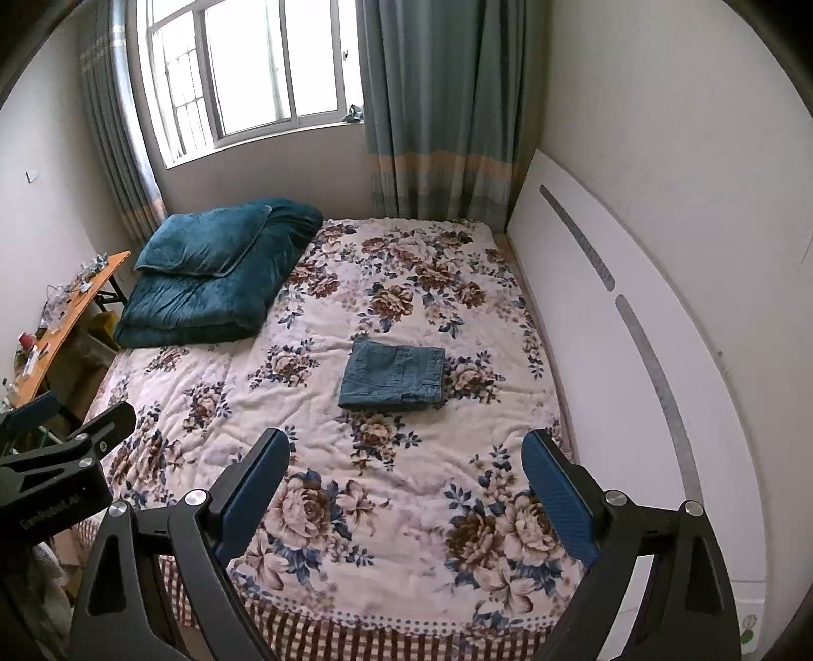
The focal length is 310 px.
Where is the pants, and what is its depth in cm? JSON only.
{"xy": [393, 375], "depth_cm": 93.6}
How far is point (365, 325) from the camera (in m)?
1.108
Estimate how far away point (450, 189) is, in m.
1.560
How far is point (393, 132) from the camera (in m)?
1.306
